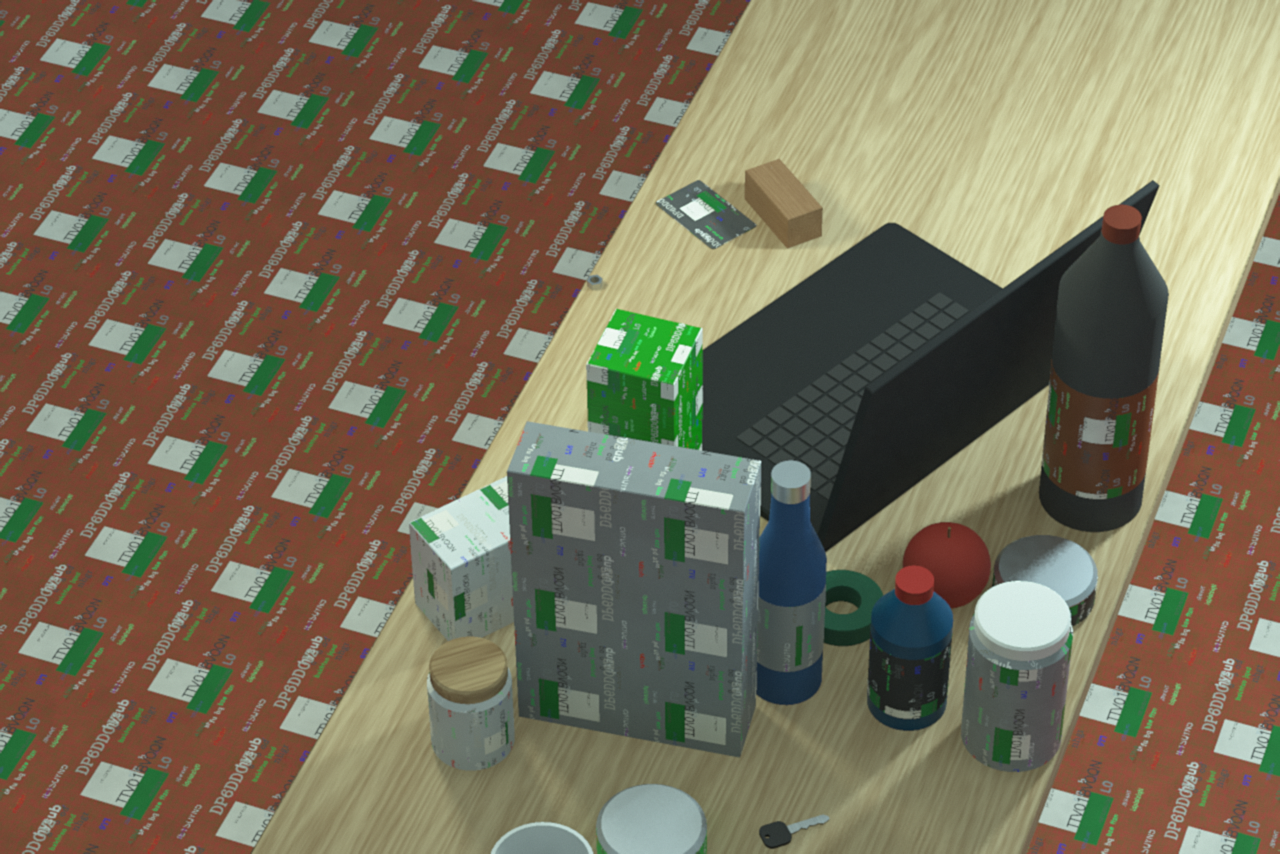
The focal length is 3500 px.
[request] depth check: the box at 635,587 beyond the block at 783,203?
[reply] no
[request] Q: distance between the box at 635,587 and the block at 783,203? Roughly is fine.
[reply] 0.6 m
[request] Find the distance between the spot at pixel 728,662 and the camera. Roughly is fine.
[reply] 2.7 m
[request] distance camera the jar at 470,704
Roughly is fine.
[reply] 2.7 m
[request] camera to the bottle at 909,653 distance pls
Roughly is fine.
[reply] 2.7 m
